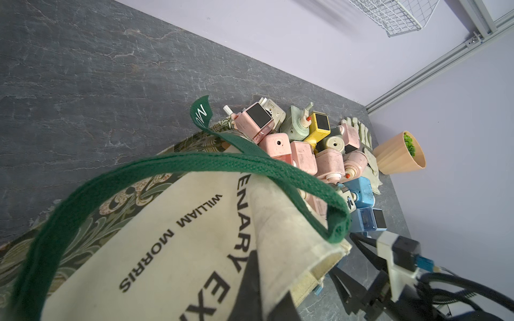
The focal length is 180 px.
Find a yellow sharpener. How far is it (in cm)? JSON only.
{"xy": [320, 126], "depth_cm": 44.6}
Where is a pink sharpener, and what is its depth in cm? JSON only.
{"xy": [304, 159], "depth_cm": 40.0}
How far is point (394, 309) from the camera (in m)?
0.263
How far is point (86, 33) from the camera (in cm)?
33.2
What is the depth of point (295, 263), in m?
0.071
